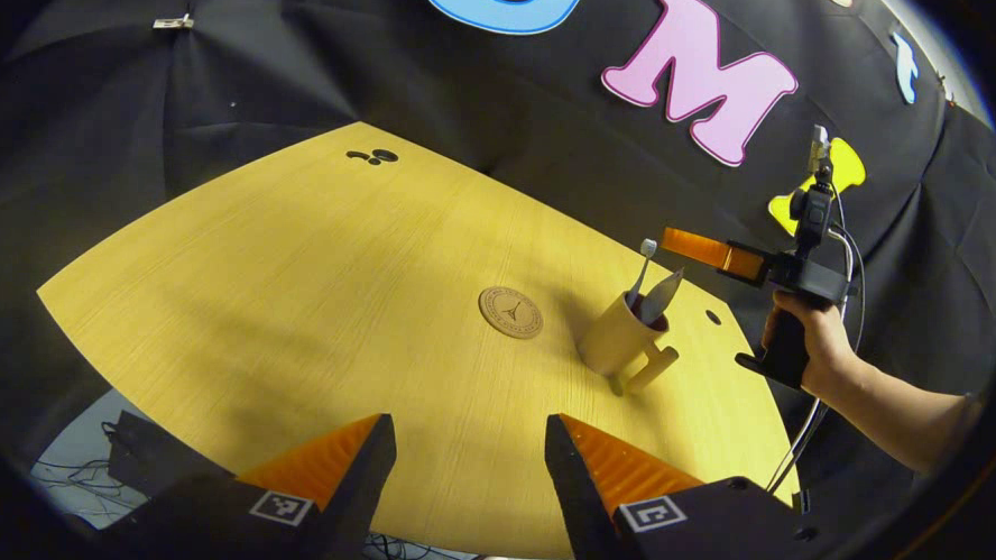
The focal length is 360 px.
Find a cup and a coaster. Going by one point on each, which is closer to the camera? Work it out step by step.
Cup: at (616, 340), depth ≈ 40.0 cm
Coaster: at (510, 312), depth ≈ 44.4 cm
Comparison: 40.0 < 44.4
Answer: cup
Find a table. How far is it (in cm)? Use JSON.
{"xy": [265, 301], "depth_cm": 29.5}
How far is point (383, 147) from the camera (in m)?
0.68
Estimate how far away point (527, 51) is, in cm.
54.8
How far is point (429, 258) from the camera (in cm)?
46.4
